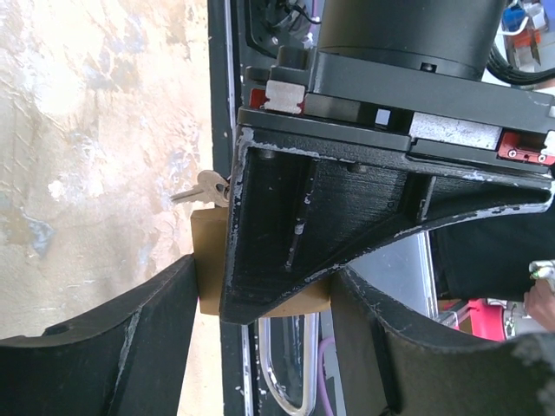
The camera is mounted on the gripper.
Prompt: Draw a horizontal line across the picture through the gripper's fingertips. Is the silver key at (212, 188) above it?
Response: yes

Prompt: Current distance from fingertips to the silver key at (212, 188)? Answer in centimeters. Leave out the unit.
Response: 4.3

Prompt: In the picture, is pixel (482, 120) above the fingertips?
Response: yes

